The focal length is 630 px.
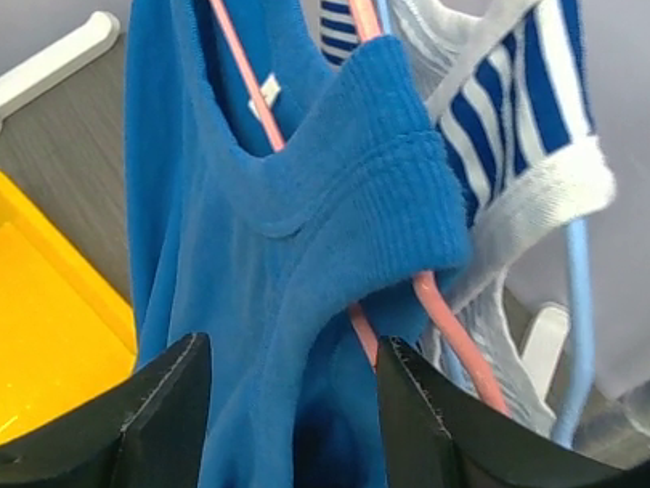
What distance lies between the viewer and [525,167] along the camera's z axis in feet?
0.38

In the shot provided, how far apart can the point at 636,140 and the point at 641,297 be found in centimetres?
13.1

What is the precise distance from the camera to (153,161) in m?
0.33

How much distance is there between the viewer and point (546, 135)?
0.364ft

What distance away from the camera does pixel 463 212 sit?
0.13 metres

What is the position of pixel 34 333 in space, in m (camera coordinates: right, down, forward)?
(-0.244, 0.075, 0.515)

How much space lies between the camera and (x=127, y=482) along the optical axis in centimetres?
7.7

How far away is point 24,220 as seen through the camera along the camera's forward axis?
0.52m

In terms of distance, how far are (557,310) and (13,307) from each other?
1.558 ft

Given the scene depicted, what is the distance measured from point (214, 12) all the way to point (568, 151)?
181 millimetres

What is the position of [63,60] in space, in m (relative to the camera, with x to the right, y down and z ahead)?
(-0.271, -0.190, 0.647)

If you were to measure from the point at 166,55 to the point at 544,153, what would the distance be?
22.6 cm

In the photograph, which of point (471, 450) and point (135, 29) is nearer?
point (471, 450)

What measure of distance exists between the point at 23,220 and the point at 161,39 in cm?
30.5

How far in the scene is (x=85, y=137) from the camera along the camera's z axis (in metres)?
0.62

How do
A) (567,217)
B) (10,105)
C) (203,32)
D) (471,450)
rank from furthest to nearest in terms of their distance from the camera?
1. (10,105)
2. (203,32)
3. (567,217)
4. (471,450)

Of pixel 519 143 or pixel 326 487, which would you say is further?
pixel 326 487

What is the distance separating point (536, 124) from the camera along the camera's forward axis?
4.44 inches

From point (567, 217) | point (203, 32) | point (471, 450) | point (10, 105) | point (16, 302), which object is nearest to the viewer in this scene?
point (471, 450)

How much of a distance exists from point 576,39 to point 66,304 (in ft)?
1.66

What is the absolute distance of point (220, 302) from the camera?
27.3 centimetres

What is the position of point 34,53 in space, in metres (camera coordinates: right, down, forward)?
(-0.316, -0.207, 0.677)

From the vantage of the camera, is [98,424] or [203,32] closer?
[98,424]
